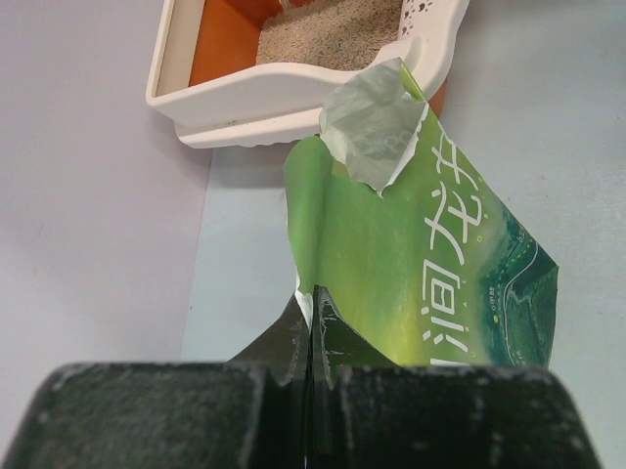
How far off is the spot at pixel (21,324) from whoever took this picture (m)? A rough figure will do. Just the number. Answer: 0.44
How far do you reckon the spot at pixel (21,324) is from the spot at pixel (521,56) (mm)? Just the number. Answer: 620
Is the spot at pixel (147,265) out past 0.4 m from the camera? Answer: Yes
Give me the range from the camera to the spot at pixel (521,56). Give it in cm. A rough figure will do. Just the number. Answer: 38
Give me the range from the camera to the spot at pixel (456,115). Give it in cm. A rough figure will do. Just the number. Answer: 41
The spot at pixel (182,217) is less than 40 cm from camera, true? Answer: No
